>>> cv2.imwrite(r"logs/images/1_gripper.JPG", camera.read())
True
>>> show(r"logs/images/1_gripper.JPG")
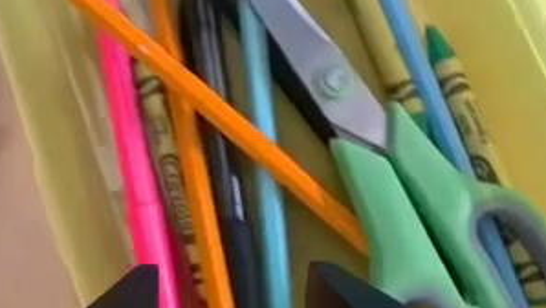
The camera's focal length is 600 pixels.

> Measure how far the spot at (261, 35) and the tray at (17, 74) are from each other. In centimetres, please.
roughly 8.3 cm
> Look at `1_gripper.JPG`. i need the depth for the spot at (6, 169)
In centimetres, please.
roughly 18.5 cm
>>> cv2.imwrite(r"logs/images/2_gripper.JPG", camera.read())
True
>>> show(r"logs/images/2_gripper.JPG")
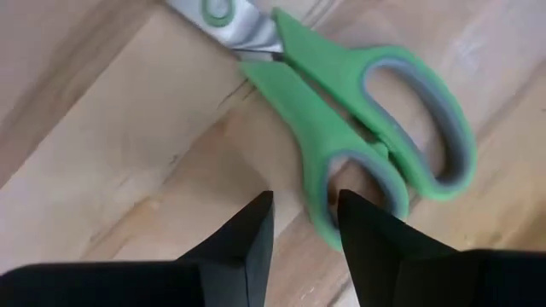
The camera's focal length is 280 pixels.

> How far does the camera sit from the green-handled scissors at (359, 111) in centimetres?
roughly 10.2 cm
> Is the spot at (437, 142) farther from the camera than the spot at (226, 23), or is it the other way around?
the spot at (437, 142)
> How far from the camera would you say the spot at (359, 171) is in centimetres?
roughly 11.4 cm
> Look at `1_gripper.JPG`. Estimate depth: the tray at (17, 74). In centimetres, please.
roughly 19.2 cm
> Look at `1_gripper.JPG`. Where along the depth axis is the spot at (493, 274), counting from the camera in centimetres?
roughly 17.6 cm
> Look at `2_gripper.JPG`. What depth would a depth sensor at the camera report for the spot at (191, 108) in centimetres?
roughly 9.8 cm
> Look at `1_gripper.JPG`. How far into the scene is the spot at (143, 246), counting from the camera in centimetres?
roughly 17.2 cm
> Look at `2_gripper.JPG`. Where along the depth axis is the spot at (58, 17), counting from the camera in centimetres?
roughly 8.6 cm
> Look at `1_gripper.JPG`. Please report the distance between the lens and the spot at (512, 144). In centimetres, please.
roughly 19.2 cm
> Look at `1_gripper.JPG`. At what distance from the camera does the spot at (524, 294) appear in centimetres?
roughly 18.7 cm
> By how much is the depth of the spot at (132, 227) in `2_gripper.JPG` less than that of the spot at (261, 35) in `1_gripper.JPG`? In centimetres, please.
8.7 cm
